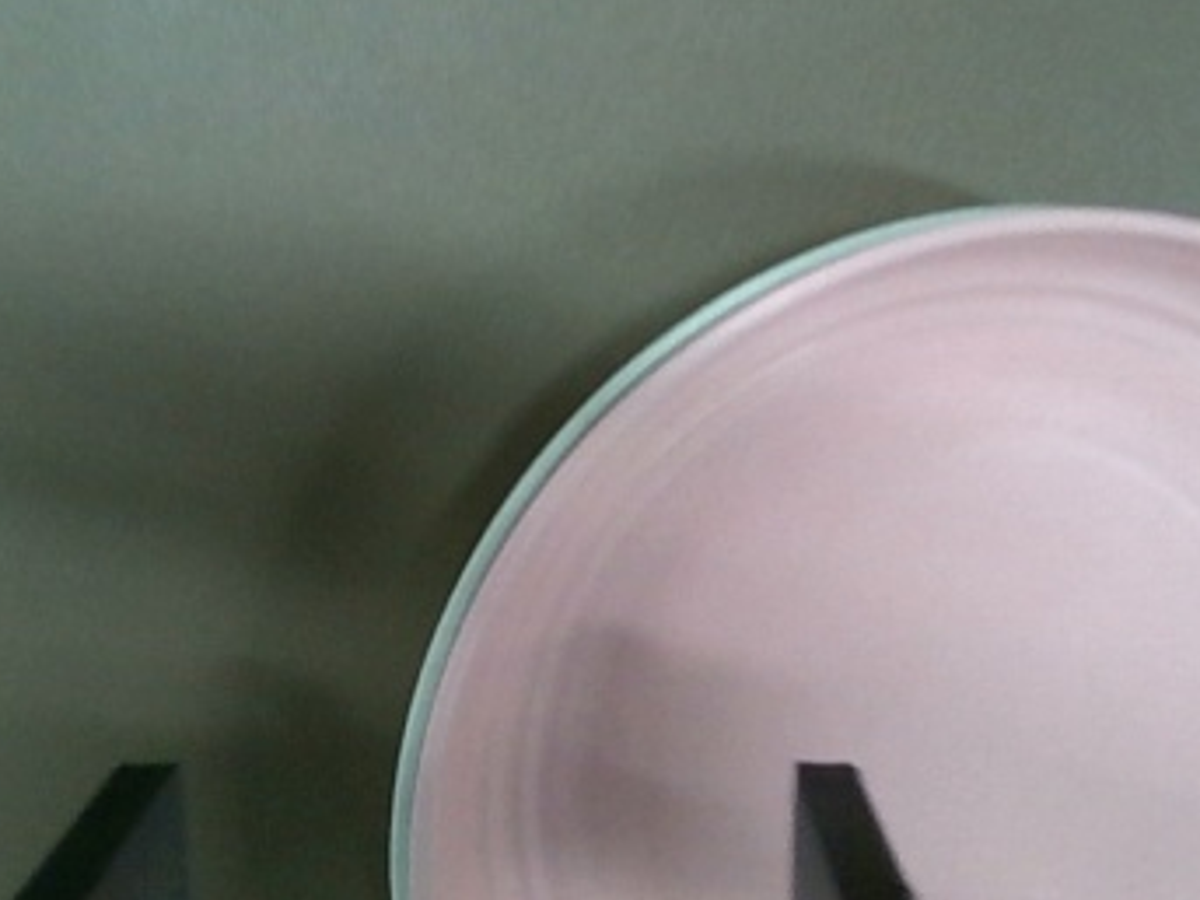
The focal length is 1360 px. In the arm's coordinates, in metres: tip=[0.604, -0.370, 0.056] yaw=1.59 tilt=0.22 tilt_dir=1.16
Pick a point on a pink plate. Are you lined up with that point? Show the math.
Pink plate: pixel (1016, 642)
Spot straight below the gripper: (446, 673)
Offset right in the picture: about 0.100 m
Offset up in the picture: about -0.010 m (measured in the arm's xy plane; from this camera angle, the point appears above the landing spot)
Picture right, in the arm's axes = (cos(yaw), sin(yaw)) = (cos(1.59), sin(1.59)) = (-0.019, 1.000)
Picture up, in the arm's axes = (-sin(yaw), cos(yaw)) = (-1.000, -0.019)
Move = offset right * picture right + offset up * picture up = 0.100 * (-0.019, 1.000) + (-0.010) * (-1.000, -0.019) = (0.008, 0.100) m
Goal = tip + move = (0.604, -0.370) + (0.008, 0.100) = (0.612, -0.270) m
Distance to move = sqrt(0.008^2 + 0.100^2) = 0.100 m
Lined up (within 0.02 m)? 0.100 >= 0.02, so no
